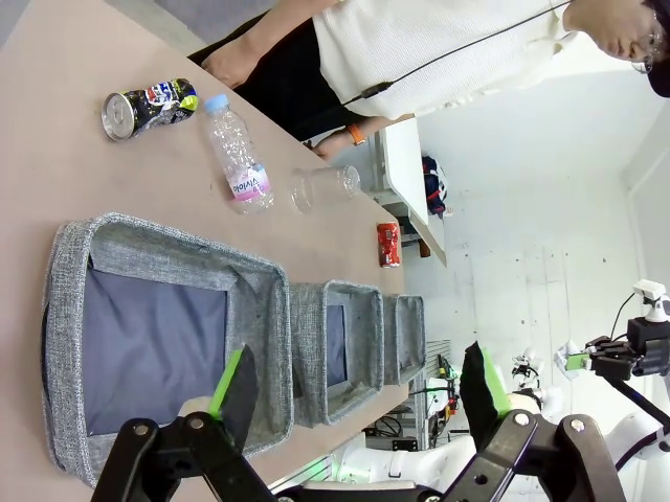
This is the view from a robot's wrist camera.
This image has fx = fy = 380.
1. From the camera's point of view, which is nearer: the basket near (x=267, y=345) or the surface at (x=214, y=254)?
The surface at (x=214, y=254).
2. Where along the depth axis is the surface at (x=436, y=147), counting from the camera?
About 2.74m.
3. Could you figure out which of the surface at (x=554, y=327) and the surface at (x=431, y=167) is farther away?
The surface at (x=554, y=327).
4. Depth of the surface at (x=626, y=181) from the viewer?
About 2.74m.
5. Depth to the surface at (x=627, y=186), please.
About 2.80m.
